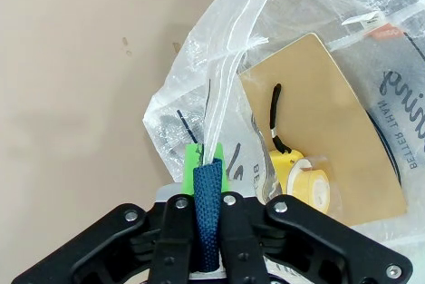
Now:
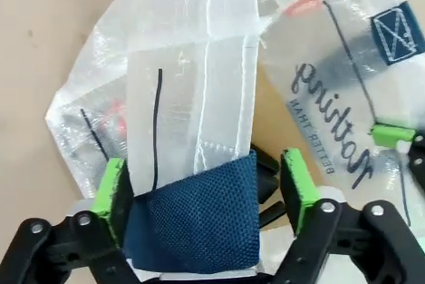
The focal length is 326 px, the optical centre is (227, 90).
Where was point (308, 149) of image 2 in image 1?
[394, 146]
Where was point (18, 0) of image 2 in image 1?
[112, 10]
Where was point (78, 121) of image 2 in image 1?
[175, 121]
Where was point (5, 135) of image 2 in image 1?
[104, 136]
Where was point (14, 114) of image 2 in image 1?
[113, 116]
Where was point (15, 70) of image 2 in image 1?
[113, 75]
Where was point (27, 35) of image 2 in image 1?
[123, 43]
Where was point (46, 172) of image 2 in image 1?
[143, 170]
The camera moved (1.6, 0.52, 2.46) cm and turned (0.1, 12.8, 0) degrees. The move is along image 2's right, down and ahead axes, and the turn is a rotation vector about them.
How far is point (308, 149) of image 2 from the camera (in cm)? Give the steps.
Match in image 1: (394, 146)
Lens distortion: too large to triangulate
Depth by eye: about 22.8 cm
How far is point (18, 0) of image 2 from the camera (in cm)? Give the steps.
Match in image 1: (112, 10)
Lens distortion: too large to triangulate
Depth by eye: about 29.9 cm
